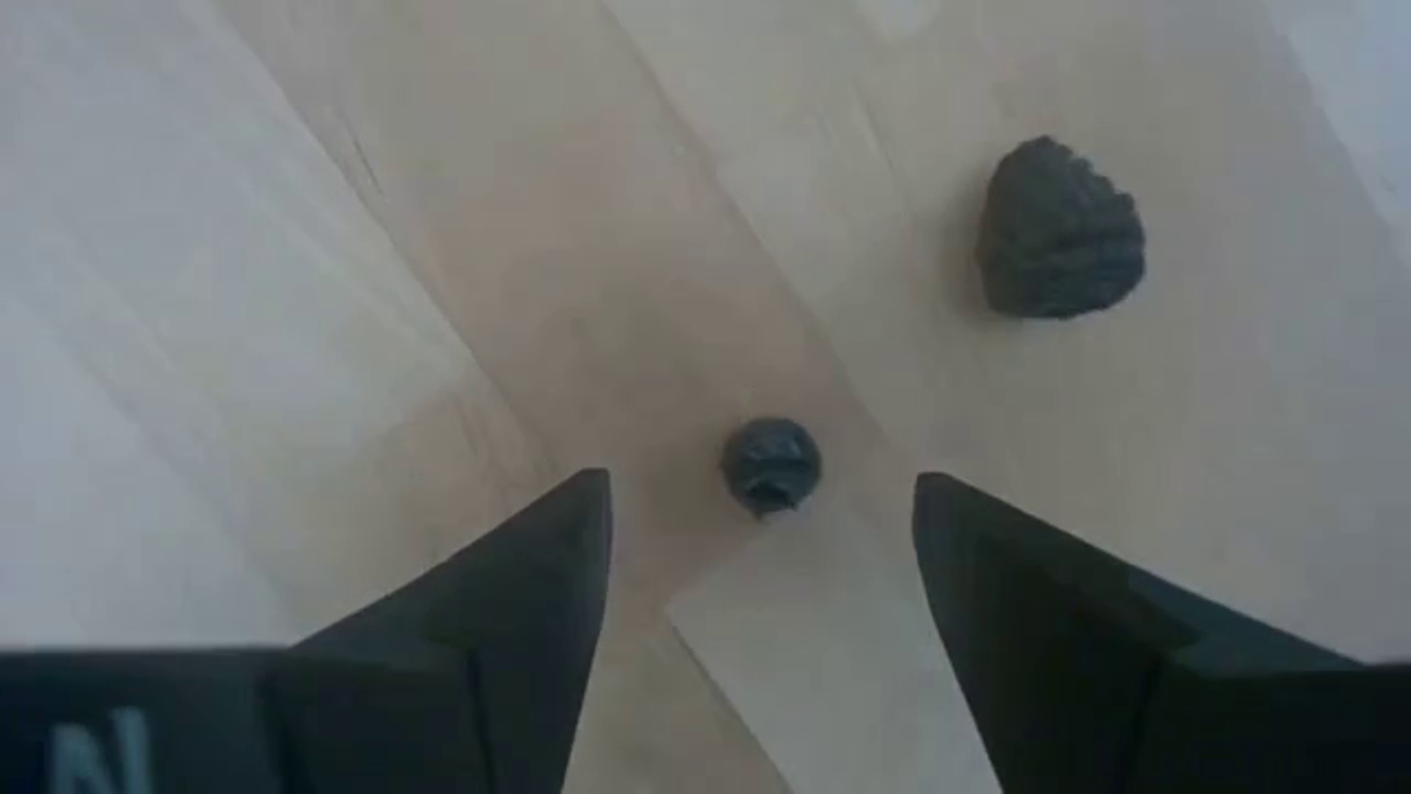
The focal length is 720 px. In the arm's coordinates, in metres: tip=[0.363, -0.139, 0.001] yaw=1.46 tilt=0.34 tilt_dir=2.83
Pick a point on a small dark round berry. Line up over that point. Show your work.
Small dark round berry: at (774, 462)
Spot straight below the gripper: (775, 517)
Error right in the image: about -0.001 m
Error up in the image: about 0.010 m
Image right, in the arm's axes = (cos(yaw), sin(yaw)) = (cos(1.46), sin(1.46)) = (0.111, 0.994)
Image up, in the arm's axes = (-sin(yaw), cos(yaw)) = (-0.994, 0.111)
Move = error right * image right + error up * image up = -0.001 * (0.111, 0.994) + 0.010 * (-0.994, 0.111) = (-0.010, 0.000) m
Goal = tip + move = (0.363, -0.139) + (-0.010, 0.000) = (0.353, -0.139) m
Distance to move = sqrt((-0.010)^2 + 0.000^2) = 0.010 m
Lined up already (within 0.02 m)? 0.010 < 0.02, so yes
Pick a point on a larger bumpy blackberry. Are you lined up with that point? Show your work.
Larger bumpy blackberry: at (1061, 228)
Spot straight below the gripper: (775, 517)
Error right in the image: about 0.037 m
Error up in the image: about 0.041 m
Image right, in the arm's axes = (cos(yaw), sin(yaw)) = (cos(1.46), sin(1.46)) = (0.111, 0.994)
Image up, in the arm's axes = (-sin(yaw), cos(yaw)) = (-0.994, 0.111)
Move = error right * image right + error up * image up = 0.037 * (0.111, 0.994) + 0.041 * (-0.994, 0.111) = (-0.037, 0.041) m
Goal = tip + move = (0.363, -0.139) + (-0.037, 0.041) = (0.326, -0.098) m
Distance to move = sqrt((-0.037)^2 + 0.041^2) = 0.055 m
Lined up (within 0.02 m)? 0.055 >= 0.02, so no
